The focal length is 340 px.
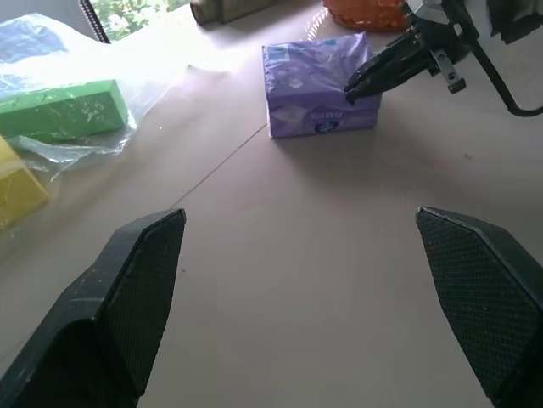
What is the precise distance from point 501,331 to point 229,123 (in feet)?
1.082

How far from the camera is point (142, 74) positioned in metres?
0.442

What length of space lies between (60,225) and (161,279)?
10.45 inches

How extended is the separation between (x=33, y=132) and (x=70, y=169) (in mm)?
66

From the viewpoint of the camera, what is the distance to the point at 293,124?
32.7 centimetres

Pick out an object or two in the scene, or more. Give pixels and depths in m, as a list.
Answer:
- purple box [317,84]: 0.313 m

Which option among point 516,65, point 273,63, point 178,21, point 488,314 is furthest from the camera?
point 178,21

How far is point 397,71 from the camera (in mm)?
286

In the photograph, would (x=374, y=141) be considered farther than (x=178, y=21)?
No

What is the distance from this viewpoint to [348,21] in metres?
0.502

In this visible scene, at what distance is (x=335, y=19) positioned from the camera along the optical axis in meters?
0.518

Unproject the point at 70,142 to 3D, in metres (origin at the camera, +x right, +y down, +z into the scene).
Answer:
(-0.221, -0.069, 0.364)

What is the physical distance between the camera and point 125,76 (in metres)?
0.431

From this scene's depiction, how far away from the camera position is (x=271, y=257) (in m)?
0.242

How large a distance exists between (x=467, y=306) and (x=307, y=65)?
30.2cm

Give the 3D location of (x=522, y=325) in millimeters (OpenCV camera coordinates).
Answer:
(45, 22, 60)

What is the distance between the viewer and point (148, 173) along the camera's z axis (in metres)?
0.323

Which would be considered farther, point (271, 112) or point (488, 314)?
point (271, 112)
